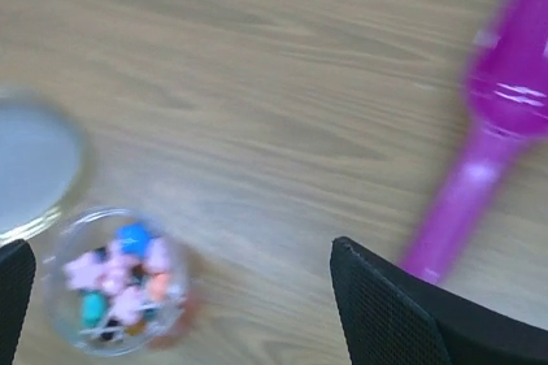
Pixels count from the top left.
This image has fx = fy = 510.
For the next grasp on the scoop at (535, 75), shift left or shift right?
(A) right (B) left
A
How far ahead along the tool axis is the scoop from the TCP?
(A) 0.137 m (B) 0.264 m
A
